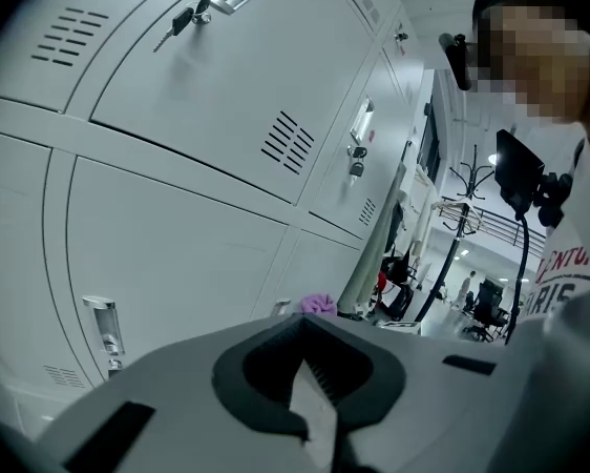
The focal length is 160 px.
| pixel (193, 300)/pixel (320, 188) farther from lens | pixel (320, 188) |
| farther from viewpoint pixel (291, 88) vs pixel (310, 172) | pixel (310, 172) |
| which nearer pixel (314, 308) or pixel (225, 135) | pixel (225, 135) |
| line length pixel (310, 172) to pixel (225, 135) (cm) | 13.2 |
